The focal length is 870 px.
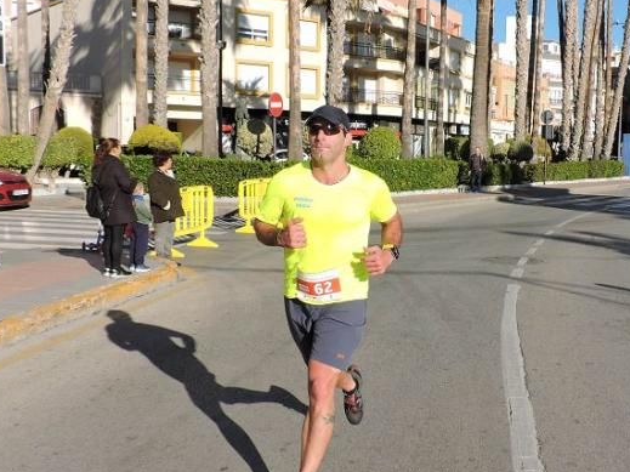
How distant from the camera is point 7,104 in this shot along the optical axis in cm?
3931

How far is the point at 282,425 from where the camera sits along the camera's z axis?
5.15m

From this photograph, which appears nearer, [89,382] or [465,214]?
[89,382]

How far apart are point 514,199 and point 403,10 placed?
38.6m

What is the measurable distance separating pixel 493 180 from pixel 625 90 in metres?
36.6

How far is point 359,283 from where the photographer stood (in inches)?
156

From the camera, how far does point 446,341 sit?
24.3 ft

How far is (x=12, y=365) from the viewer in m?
6.83

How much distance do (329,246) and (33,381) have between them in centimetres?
332

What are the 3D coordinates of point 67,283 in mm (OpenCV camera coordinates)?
(-2686, 514, 9887)

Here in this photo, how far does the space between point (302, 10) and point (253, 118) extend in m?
7.83

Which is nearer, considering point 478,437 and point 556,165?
point 478,437

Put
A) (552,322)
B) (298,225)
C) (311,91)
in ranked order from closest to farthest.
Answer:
(298,225) → (552,322) → (311,91)

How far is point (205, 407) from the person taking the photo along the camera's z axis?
18.3 feet

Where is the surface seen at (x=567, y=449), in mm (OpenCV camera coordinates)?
(1356, 1151, 4572)

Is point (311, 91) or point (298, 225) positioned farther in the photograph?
point (311, 91)

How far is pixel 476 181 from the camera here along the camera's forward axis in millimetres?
33930

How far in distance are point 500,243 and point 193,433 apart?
11.7m

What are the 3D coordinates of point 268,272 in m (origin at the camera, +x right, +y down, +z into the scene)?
(-0.62, 0.50, 12.16)

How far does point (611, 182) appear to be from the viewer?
47071 mm

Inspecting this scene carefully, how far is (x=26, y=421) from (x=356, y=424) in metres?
2.06

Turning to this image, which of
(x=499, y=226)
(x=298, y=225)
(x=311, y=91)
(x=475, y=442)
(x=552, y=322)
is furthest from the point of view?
(x=311, y=91)

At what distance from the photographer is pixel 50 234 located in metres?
16.3
